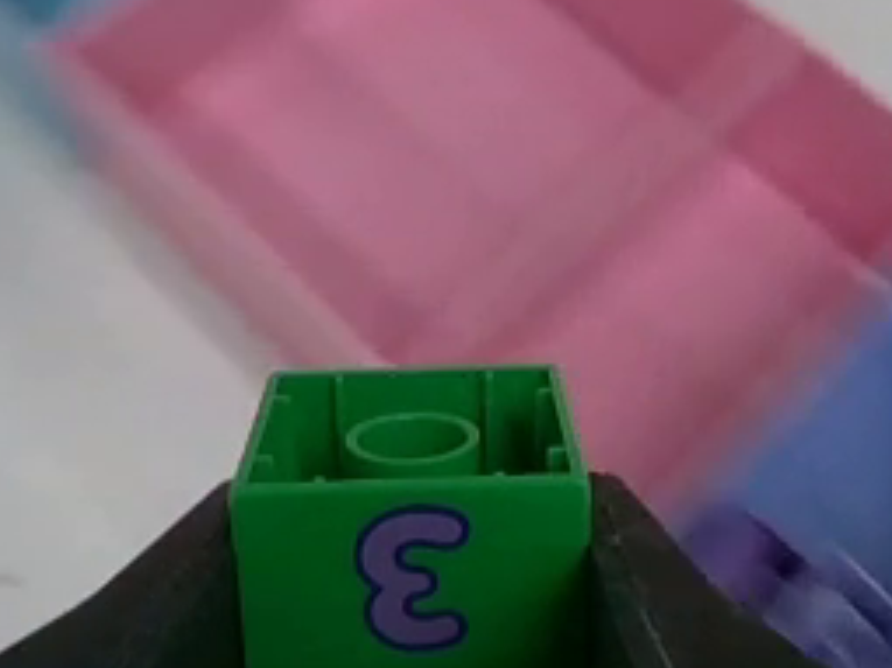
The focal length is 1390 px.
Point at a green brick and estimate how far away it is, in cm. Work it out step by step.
Pixel: (411, 505)
Endpoints: (232, 527), (589, 520)
Apparent size = √((589 - 232)² + (527 - 520)²) = 357 px
Real size ≈ 3.2 cm
Depth = focal length · real size / apparent size = 1390 · 3.2 / 357 = 12.5 cm
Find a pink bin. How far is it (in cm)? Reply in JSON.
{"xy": [442, 113], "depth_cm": 48.1}
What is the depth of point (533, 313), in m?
0.45
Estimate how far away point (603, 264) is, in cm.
46.0
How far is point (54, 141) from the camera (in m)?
0.47
